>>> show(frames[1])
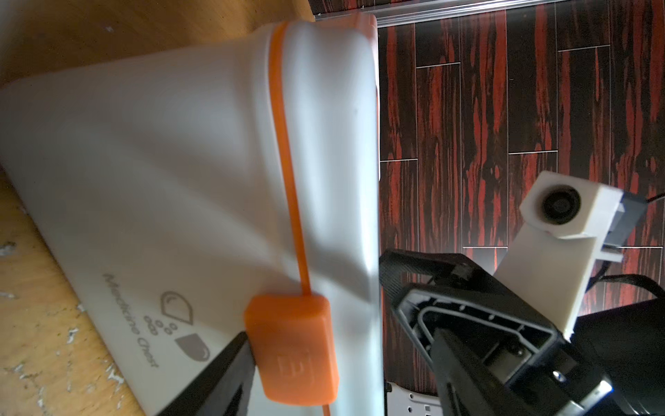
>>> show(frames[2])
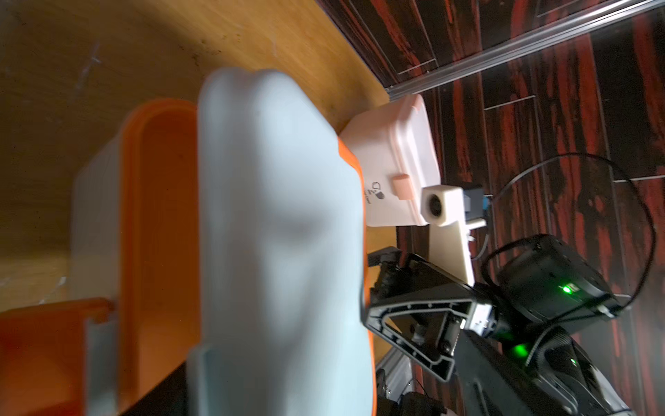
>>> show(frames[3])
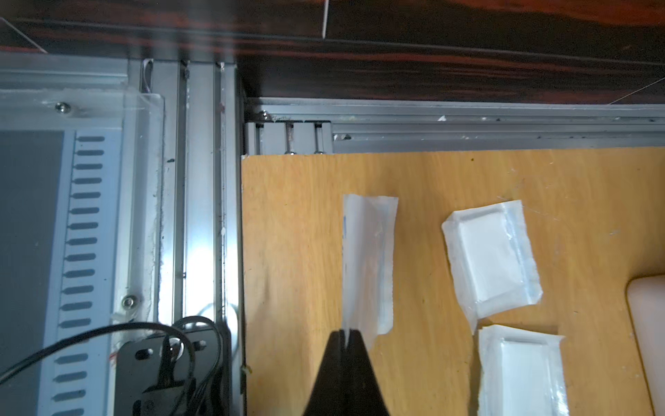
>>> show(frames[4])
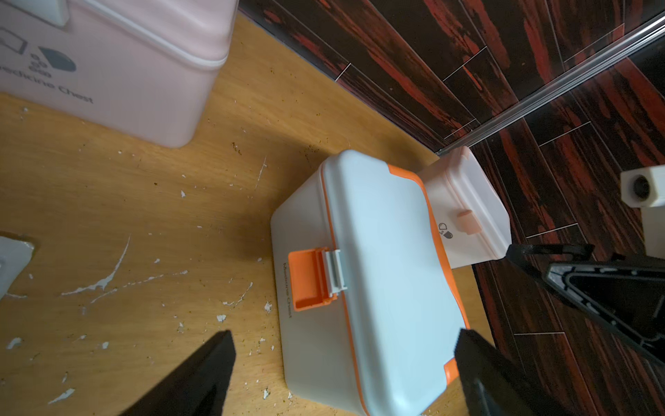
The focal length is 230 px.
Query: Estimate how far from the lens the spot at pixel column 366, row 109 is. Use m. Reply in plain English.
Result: From where the picture was taken, the spot at pixel column 366, row 109 is about 0.613 m away.
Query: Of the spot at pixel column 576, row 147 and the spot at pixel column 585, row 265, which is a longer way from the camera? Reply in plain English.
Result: Ranking the spot at pixel column 576, row 147 and the spot at pixel column 585, row 265 by depth, the farther comes out as the spot at pixel column 576, row 147.
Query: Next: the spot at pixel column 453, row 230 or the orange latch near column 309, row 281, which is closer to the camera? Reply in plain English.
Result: Between the spot at pixel column 453, row 230 and the orange latch near column 309, row 281, the one closer to the camera is the orange latch near column 309, row 281.
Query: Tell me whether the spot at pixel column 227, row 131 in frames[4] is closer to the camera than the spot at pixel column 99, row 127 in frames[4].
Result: no
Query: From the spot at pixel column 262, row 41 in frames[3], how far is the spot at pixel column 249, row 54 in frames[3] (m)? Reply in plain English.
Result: The distance from the spot at pixel column 262, row 41 in frames[3] to the spot at pixel column 249, row 54 in frames[3] is 0.020 m.
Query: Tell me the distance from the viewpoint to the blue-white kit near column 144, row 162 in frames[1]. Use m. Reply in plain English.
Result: The camera depth at the blue-white kit near column 144, row 162 in frames[1] is 0.085 m.
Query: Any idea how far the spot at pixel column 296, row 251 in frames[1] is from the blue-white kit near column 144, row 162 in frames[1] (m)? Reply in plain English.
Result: Measured point to point, the spot at pixel column 296, row 251 in frames[1] and the blue-white kit near column 144, row 162 in frames[1] are 0.064 m apart.
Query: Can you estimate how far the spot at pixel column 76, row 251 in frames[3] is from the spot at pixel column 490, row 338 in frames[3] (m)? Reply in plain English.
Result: The vector from the spot at pixel column 490, row 338 in frames[3] to the spot at pixel column 76, row 251 in frames[3] has a length of 0.362 m.
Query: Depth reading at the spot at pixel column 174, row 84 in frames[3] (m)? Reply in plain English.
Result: The camera depth at the spot at pixel column 174, row 84 in frames[3] is 0.217 m.
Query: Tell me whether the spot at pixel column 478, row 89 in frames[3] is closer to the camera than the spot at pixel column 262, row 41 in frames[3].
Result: no
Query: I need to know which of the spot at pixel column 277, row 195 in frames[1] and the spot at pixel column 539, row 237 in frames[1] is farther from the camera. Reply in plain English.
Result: Given the spot at pixel column 277, row 195 in frames[1] and the spot at pixel column 539, row 237 in frames[1], the farther one from the lens is the spot at pixel column 539, row 237 in frames[1].
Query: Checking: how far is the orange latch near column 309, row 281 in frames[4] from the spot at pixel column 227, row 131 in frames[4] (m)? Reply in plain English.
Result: From the orange latch near column 309, row 281 in frames[4] to the spot at pixel column 227, row 131 in frames[4] it is 0.238 m.
